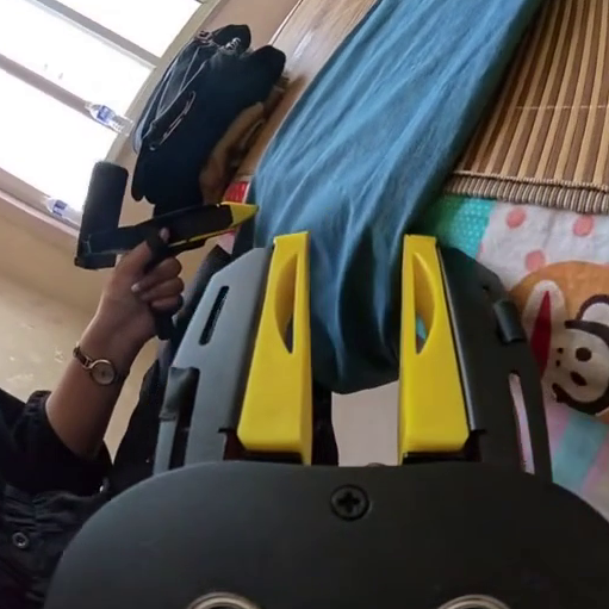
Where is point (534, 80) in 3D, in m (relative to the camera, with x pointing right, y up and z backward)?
(0.110, 0.106, -0.112)

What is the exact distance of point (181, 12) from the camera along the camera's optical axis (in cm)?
125.4

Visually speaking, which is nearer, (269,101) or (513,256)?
(513,256)

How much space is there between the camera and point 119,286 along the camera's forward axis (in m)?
0.32

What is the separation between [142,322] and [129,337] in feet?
0.07

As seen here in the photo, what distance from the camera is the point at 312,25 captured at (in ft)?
1.85

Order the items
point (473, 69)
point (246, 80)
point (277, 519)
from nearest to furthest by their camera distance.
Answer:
point (277, 519) → point (473, 69) → point (246, 80)

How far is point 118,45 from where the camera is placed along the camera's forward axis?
1191mm

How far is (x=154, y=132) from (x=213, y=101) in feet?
0.35

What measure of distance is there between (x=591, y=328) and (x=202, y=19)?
1949 mm

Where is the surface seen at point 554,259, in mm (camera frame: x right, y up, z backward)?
(92, 14, -101)

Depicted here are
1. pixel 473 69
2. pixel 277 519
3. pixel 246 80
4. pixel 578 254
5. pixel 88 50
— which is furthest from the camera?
pixel 88 50

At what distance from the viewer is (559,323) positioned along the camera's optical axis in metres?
0.10

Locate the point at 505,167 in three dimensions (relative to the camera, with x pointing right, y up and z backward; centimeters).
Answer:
(8.7, 5.7, -11.9)

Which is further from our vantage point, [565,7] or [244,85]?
[244,85]

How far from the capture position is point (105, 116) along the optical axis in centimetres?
122.5

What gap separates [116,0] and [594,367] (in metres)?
2.11

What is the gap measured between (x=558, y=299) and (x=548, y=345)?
1.8 cm

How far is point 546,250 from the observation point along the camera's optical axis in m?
0.10

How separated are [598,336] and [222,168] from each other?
55.2cm

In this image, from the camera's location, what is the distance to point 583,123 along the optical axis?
3.57 inches

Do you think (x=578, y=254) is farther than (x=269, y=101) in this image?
No

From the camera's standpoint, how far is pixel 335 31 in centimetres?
41.0
